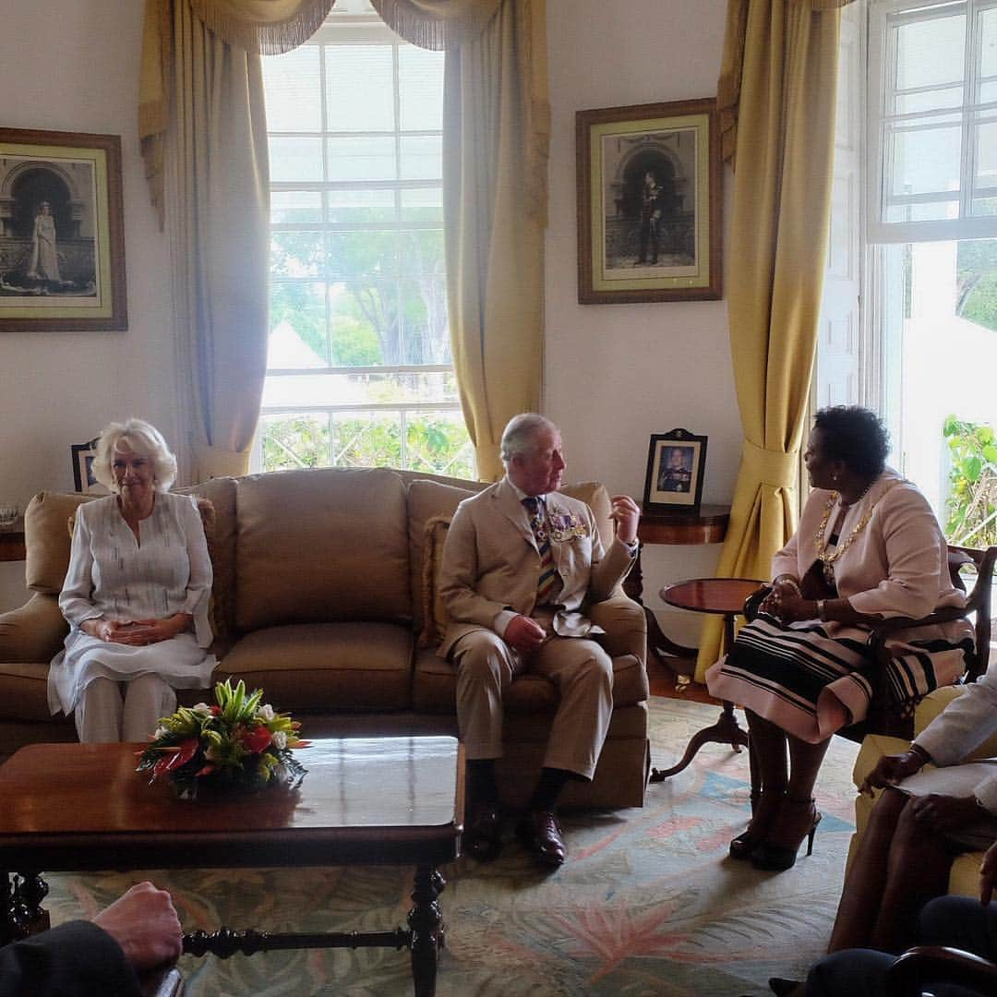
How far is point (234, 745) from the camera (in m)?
2.230
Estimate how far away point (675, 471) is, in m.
4.766
